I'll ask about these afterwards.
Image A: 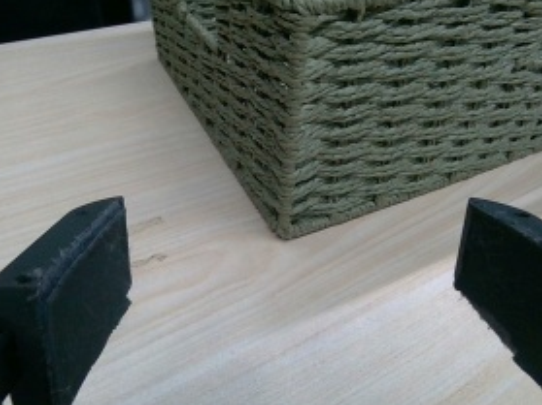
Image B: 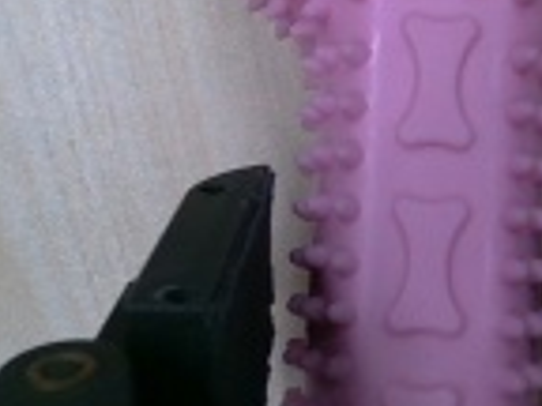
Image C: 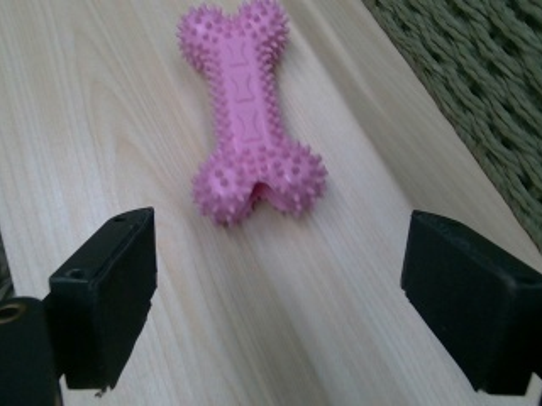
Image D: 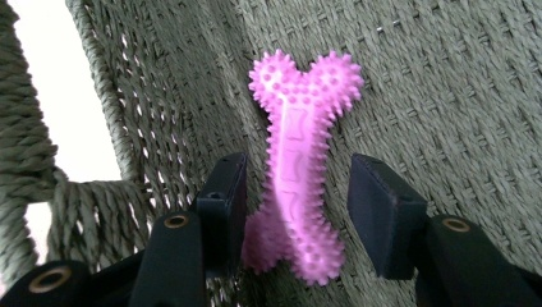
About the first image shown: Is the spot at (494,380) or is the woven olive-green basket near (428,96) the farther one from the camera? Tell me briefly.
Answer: Looks like the woven olive-green basket near (428,96).
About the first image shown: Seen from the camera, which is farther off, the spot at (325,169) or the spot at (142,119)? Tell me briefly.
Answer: I think the spot at (142,119).
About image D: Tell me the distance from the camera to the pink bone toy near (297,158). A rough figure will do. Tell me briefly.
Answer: Roughly 14 centimeters from the viewpoint.
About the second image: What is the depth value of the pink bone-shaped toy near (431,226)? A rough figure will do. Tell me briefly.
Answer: It's about 8 centimeters away.
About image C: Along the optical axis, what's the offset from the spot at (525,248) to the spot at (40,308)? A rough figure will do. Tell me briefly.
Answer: About -12 centimeters.
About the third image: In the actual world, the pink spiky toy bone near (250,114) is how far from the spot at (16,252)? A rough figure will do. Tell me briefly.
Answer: roughly 13 centimeters
